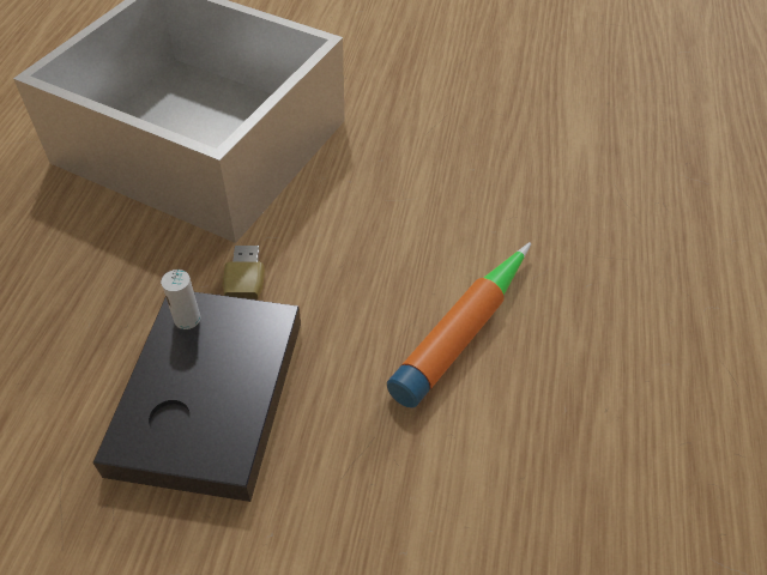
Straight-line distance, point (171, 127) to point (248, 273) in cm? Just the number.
12
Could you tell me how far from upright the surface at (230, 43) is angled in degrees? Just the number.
0
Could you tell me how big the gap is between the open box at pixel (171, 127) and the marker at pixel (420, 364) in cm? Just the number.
11
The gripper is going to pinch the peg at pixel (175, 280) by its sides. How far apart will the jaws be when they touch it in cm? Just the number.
1
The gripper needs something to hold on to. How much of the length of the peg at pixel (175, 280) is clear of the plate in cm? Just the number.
3
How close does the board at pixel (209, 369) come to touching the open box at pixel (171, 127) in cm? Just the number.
4
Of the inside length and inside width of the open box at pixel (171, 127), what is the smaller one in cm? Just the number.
10
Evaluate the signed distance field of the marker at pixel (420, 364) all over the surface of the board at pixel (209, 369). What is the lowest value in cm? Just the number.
5
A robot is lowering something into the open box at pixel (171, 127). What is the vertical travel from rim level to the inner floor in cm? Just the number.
5
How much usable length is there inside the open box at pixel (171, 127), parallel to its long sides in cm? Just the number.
11
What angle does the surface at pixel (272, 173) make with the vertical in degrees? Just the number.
0
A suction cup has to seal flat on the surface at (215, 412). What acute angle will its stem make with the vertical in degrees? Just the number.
0
